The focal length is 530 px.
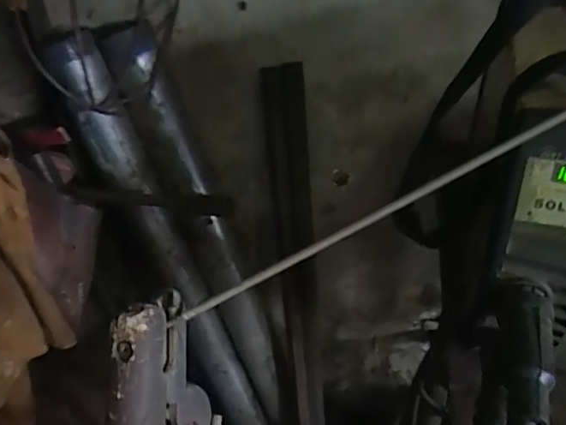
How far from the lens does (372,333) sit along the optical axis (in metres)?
1.139

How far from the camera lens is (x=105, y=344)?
73.5cm

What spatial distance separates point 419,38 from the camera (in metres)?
0.780

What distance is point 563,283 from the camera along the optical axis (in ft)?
1.295

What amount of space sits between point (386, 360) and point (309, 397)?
0.753 ft

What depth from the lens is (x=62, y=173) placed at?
854 mm

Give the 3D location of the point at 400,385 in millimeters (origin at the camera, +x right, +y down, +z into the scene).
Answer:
(258, 381, 1191)

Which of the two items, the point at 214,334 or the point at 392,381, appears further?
the point at 392,381

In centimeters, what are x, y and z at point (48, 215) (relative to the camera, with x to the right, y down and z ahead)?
(-27.2, 0.3, 60.5)

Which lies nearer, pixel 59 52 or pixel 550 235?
pixel 550 235

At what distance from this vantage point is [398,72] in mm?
816

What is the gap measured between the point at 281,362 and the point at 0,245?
748 mm

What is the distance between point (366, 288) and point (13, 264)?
0.724 m

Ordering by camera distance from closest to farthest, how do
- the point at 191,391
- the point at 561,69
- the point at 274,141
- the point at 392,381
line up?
the point at 191,391 < the point at 561,69 < the point at 274,141 < the point at 392,381

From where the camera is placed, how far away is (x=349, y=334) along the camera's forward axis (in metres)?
1.143

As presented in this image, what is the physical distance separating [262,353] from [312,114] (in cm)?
48.7

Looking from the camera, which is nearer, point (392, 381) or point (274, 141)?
point (274, 141)

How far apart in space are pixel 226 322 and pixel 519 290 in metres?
0.701

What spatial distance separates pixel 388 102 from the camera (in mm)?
844

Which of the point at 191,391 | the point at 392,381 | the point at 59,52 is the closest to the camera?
the point at 191,391

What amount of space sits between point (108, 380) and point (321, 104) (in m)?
0.531

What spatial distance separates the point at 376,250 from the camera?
1027 mm

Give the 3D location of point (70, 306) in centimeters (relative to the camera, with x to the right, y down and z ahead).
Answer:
(-25.5, 11.3, 62.8)
